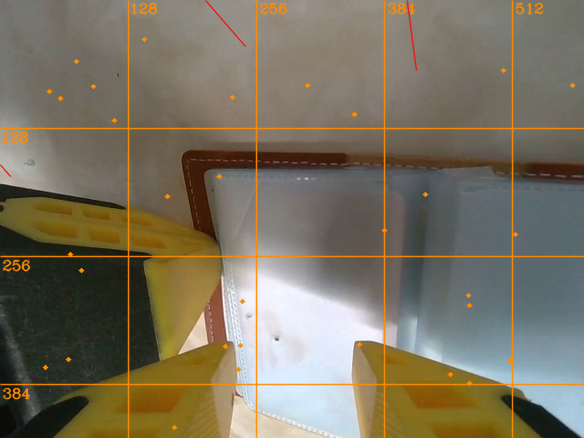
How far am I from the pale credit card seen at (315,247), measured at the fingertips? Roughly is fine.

Roughly 34 mm.

